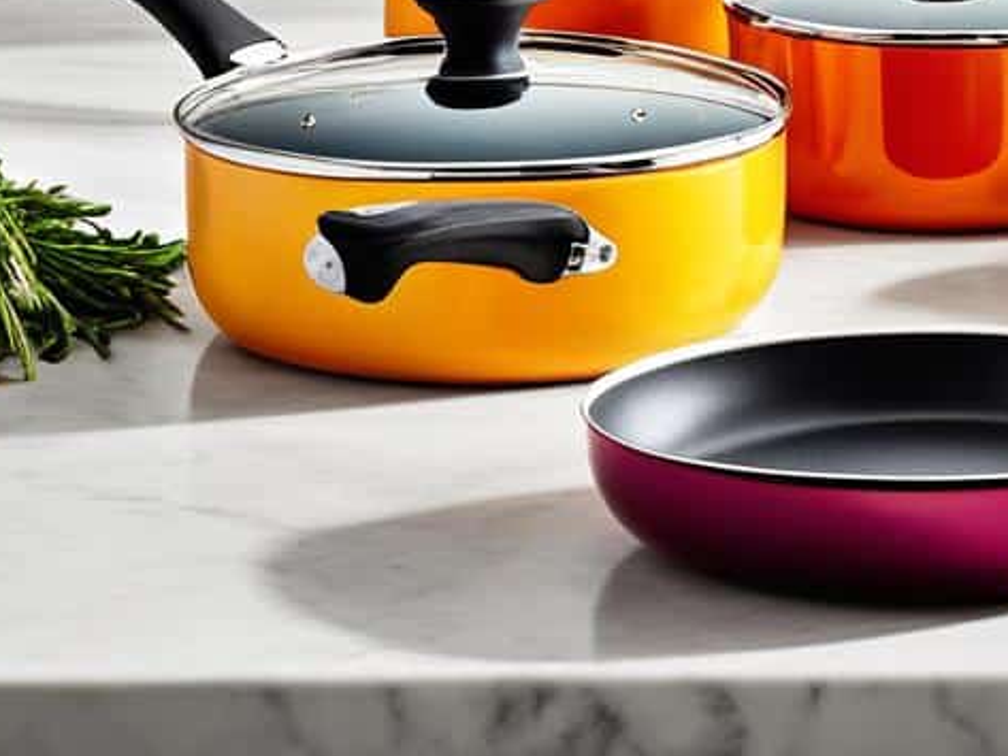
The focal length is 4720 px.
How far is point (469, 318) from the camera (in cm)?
168.6
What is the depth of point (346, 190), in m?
1.679
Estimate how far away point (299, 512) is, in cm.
159.9
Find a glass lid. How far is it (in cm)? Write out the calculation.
Pixel: (486, 99)
Endpoints: (177, 111), (778, 94)
Size in pixels = sqrt((778 - 177)^2 + (111 - 94)^2) = 601 px
Real size: about 22.2 cm
Depth = focal length * real size / size in pixels = 4720 * 22.2 / 601 = 174.3 cm
